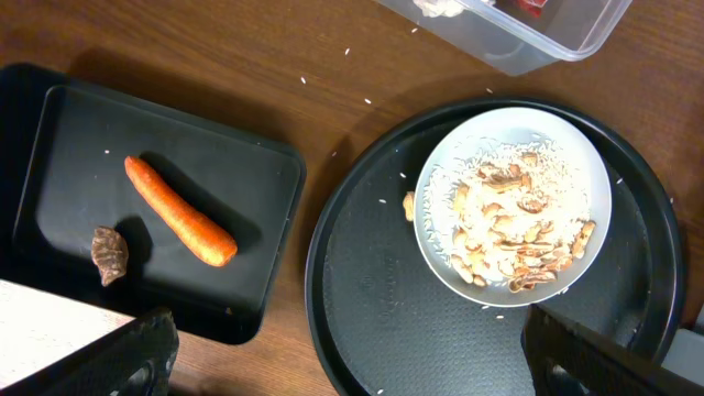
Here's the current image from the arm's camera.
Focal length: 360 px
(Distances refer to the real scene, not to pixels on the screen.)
how far between the spot at pixel [593, 174] and the spot at pixel [483, 154] Approx. 4.1 in.
What's the camera depth reading for the shallow black rectangular tray @ [66, 143]? Approx. 13.3 in.
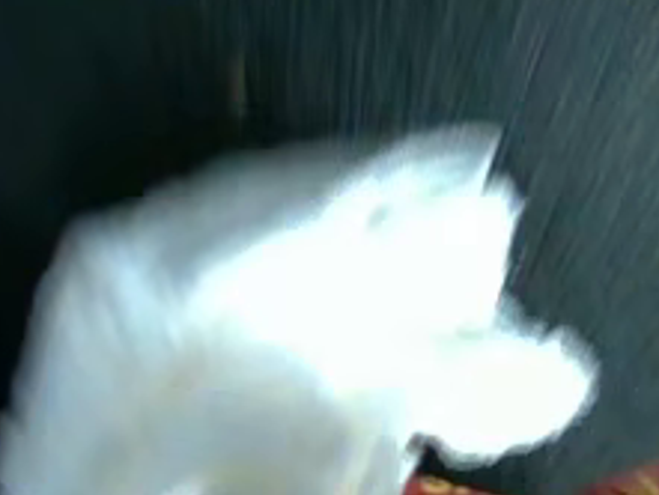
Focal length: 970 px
how far between the spot at pixel [84, 305] and the white tissue @ [254, 472] Approx. 0.9 in.
What's the camera depth reading for the white tissue @ [254, 472]? Approx. 3.6 in.
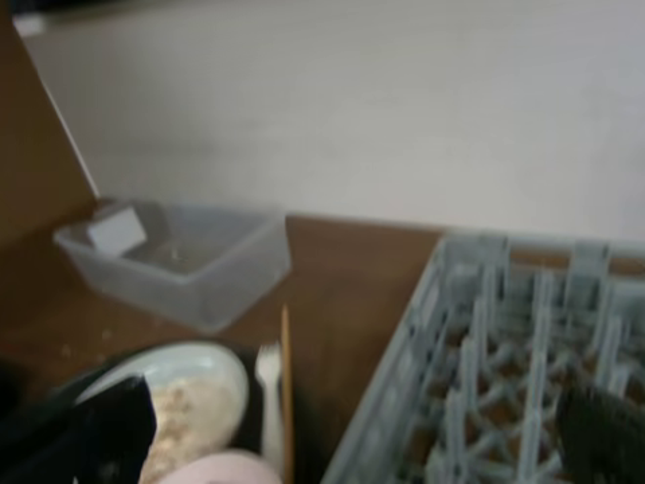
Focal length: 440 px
how far between the spot at pixel [362, 464] and the spot at pixel [27, 184] Approx. 38.2 in.
What's the camera depth reading for the rack @ [562, 363]? Approx. 15.4 in.
